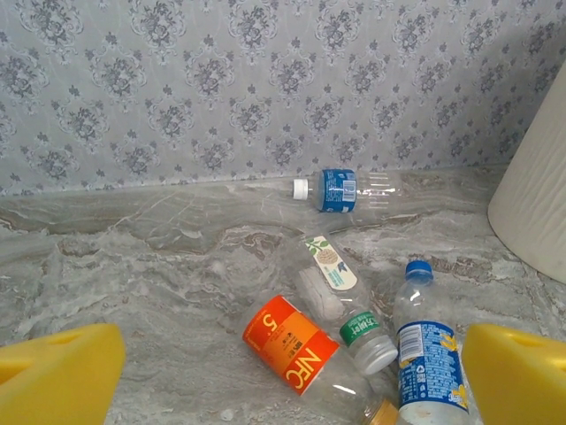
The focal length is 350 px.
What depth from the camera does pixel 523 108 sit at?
0.64 m

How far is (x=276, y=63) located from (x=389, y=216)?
0.28 m

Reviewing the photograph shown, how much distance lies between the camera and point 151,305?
1.277 ft

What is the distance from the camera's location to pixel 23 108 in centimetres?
44.6

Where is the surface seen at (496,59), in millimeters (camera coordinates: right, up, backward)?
(341, 249, -559)

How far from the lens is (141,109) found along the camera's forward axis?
1.579ft

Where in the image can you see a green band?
[358,328]

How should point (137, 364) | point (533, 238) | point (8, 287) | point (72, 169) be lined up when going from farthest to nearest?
point (72, 169) > point (533, 238) > point (8, 287) > point (137, 364)

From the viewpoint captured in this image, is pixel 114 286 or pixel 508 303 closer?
pixel 114 286

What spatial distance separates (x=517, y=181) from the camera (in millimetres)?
485

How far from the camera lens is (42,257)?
16.61 inches

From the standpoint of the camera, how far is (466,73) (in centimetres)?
56.3

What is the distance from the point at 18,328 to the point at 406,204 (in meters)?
0.53

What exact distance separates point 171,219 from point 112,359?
42.2cm

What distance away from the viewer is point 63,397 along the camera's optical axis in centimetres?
7.1

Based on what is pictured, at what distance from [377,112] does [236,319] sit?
15.67 inches

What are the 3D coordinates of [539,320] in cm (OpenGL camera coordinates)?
(30.9, -13.1, -42.1)

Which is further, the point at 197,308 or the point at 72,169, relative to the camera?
the point at 72,169

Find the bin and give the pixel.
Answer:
[535, 204]
